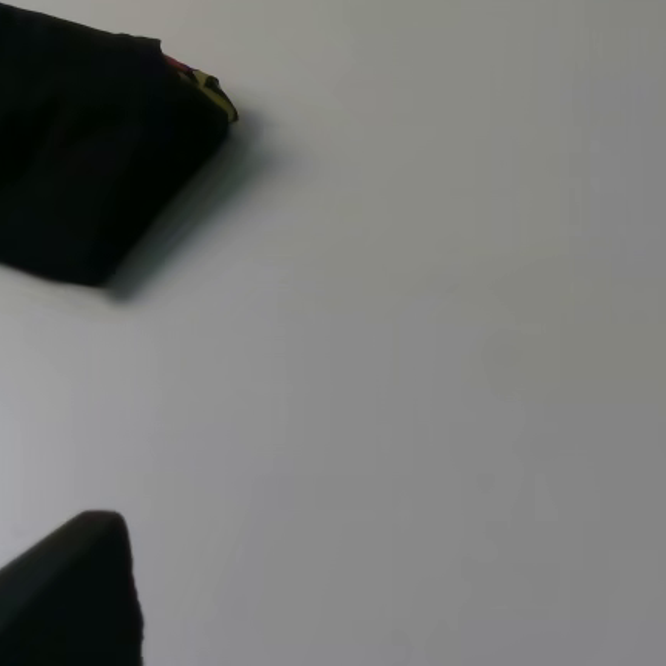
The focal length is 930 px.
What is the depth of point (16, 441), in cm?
44.5
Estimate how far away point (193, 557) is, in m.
0.404
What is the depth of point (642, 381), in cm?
45.1
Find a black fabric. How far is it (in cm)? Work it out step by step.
Location: (88, 133)
Edge pixels: (42, 275), (105, 33)
Size in the image = √((105 − 42)² + (275 − 33)²) = 250 px
Physical size ≈ 14.6 cm
Depth = focal length × physical size / size in the image = 930 × 14.6 / 250 = 54.3 cm
